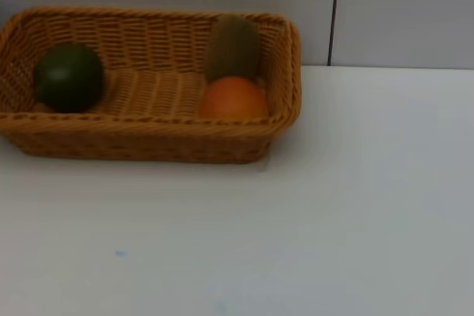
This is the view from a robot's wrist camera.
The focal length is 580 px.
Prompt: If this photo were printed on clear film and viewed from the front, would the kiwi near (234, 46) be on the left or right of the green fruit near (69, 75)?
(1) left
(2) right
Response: (2)

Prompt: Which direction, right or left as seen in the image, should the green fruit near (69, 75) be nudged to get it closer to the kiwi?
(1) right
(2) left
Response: (1)

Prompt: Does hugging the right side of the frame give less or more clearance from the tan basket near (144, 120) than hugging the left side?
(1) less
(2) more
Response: (2)

